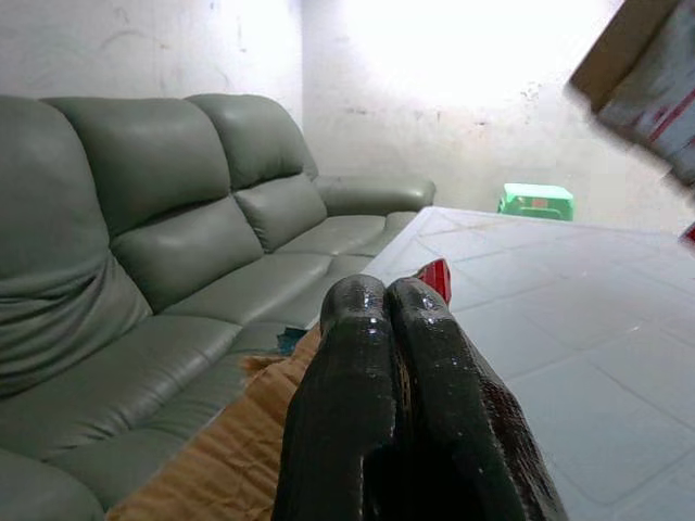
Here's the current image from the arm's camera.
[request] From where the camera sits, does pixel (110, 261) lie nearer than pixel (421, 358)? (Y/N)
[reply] N
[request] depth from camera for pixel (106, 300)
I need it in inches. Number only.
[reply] 37.6
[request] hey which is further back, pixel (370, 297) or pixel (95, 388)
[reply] pixel (95, 388)
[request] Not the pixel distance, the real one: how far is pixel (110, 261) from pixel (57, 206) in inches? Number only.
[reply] 7.2
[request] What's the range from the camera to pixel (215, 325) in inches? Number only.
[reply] 38.8
